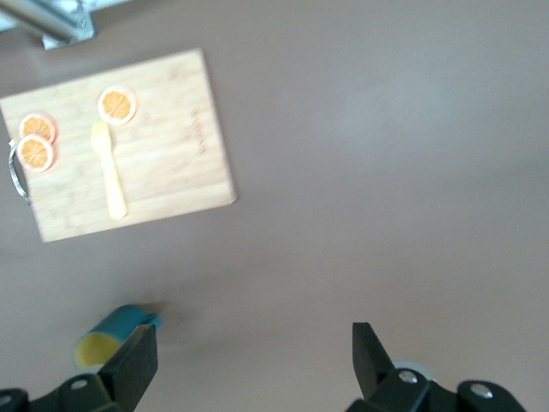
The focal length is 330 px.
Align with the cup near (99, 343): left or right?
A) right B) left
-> B
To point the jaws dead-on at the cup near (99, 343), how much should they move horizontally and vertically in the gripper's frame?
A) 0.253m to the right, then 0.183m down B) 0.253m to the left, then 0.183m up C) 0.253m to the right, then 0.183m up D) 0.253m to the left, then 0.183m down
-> D
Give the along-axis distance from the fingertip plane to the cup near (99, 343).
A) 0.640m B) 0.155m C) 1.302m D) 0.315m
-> D
